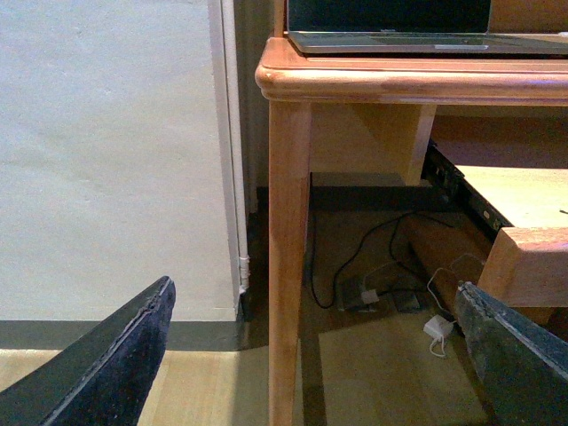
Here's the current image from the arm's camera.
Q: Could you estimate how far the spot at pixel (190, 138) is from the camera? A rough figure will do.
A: approximately 0.63 metres
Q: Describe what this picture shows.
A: A wooden desk with an open drawer stands beside a pale panel, with cables and small plugs on the floor underneath and two dark gripper fingers at the lower edges.
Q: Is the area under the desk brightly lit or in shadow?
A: It is in shadow, darker than the panel on the left.
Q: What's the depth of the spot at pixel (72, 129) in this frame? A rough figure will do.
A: approximately 0.61 metres
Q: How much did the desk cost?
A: The photo can't tell that.
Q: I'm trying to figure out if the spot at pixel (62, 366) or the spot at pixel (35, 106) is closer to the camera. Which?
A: the spot at pixel (62, 366)
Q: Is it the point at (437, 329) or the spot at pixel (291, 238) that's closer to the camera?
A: the spot at pixel (291, 238)
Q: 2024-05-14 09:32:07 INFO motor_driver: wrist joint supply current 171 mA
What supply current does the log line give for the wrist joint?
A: The log gives a wrist joint supply current of 171 mA.
